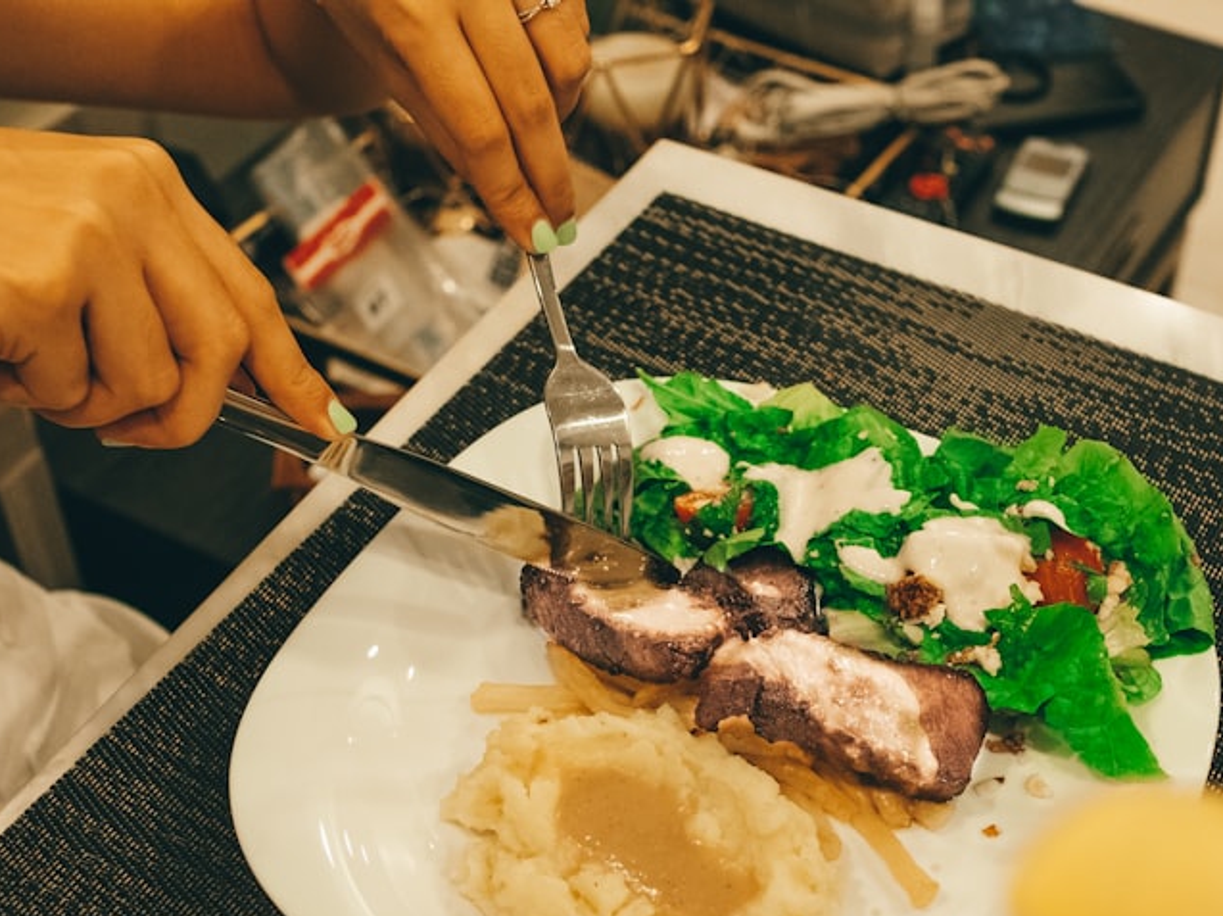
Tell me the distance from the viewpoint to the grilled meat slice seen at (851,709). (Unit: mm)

about 493 mm

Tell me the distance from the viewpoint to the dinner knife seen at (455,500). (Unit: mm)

about 495 mm

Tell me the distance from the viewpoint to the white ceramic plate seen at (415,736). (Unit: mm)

about 511 mm

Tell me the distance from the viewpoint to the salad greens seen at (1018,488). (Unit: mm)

about 537 mm

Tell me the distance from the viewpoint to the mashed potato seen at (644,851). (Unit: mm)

about 468 mm

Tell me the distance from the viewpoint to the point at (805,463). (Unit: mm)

about 560 mm

